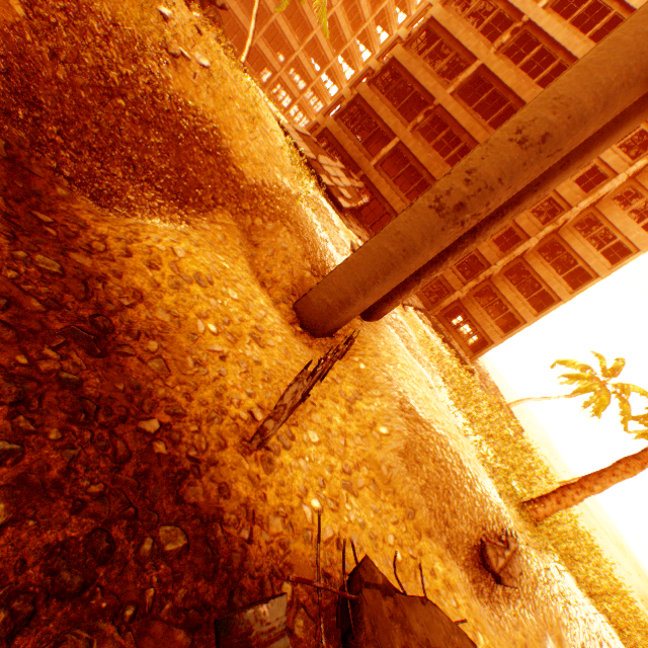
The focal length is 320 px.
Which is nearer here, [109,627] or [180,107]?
[109,627]

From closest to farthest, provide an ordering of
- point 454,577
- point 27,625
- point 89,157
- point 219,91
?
1. point 27,625
2. point 89,157
3. point 454,577
4. point 219,91

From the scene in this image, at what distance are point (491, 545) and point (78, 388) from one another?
27.6 feet

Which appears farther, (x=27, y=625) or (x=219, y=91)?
(x=219, y=91)

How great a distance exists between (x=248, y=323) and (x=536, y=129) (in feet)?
23.5

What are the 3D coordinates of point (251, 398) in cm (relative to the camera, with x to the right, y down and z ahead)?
(-123, 126, 550)

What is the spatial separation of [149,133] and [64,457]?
6938 millimetres

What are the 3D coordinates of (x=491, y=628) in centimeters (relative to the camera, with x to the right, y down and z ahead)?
(324, 588, 626)

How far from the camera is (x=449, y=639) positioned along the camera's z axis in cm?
411

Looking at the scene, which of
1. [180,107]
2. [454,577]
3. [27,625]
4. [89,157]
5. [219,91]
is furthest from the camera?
[219,91]

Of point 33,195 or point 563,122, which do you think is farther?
point 563,122

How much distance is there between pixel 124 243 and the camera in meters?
5.26

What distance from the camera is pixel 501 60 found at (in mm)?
19203

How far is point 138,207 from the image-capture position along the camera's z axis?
21.3 ft

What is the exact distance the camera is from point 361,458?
22.4 ft

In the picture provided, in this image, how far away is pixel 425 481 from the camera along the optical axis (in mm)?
7270

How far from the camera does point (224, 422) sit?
4.61 metres

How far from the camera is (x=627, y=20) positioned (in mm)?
6199

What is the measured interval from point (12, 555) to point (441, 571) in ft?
22.4

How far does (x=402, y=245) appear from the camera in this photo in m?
7.70

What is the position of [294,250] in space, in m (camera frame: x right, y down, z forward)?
(-0.93, -2.30, 10.14)

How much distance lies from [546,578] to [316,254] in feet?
35.0

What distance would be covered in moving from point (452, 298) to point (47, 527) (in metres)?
25.3
